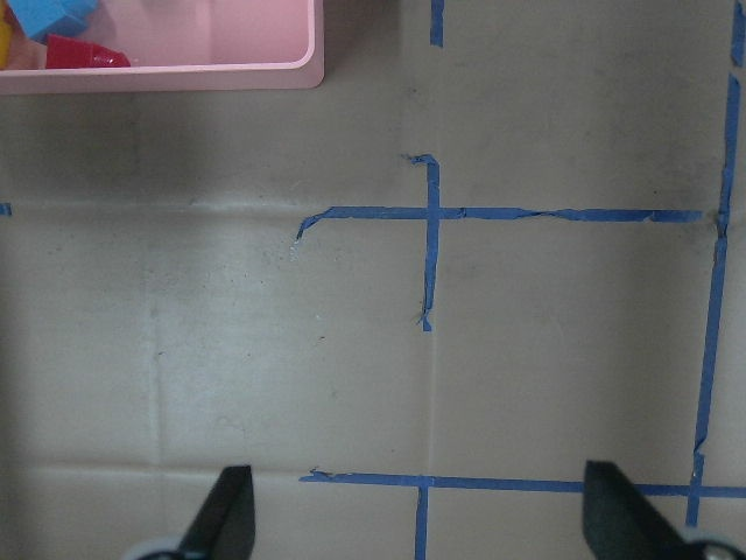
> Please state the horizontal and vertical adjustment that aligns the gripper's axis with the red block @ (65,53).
256 millimetres left and 205 millimetres up, roughly.
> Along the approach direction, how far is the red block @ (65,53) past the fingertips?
287 millimetres more.
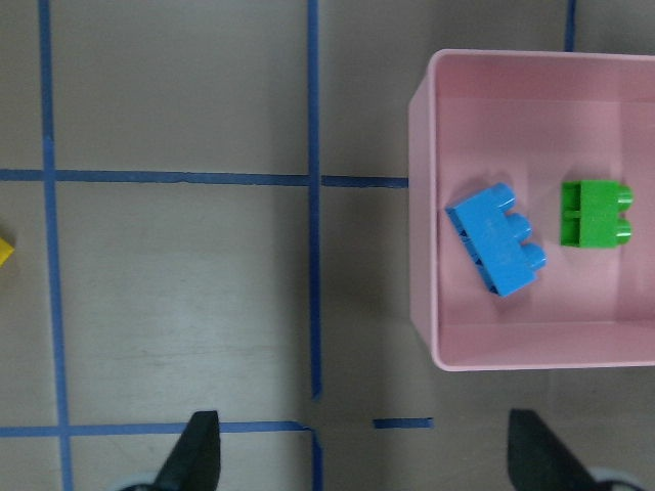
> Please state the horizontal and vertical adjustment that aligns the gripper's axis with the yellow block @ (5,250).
308 millimetres left and 24 millimetres up, roughly.
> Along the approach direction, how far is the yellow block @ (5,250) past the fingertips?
270 millimetres more.
